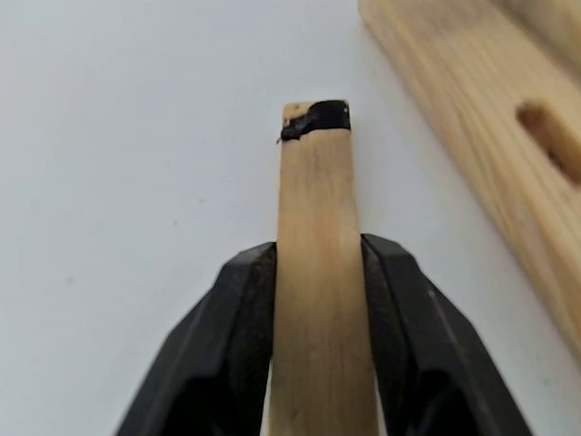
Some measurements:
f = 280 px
Q1. is point [207, 301] behind the short narrow crossbar at pixel [320, 278] depth-wise
(yes/no)
A1. No

Q2. is point [245, 303] behind point [484, 120] depth-wise
(yes/no)
A2. No

Q3. is point [541, 387] behind point [466, 198] depth-wise
(yes/no)
A3. No

Q4. distance from the short narrow crossbar at pixel [320, 278] to point [484, 120]? Answer in a sentence.
A4. It's about 73 mm.

Q5. Can you tell how far point [405, 204] is from the camera? Answer in a sentence.
A5. Point [405, 204] sits about 106 mm away.

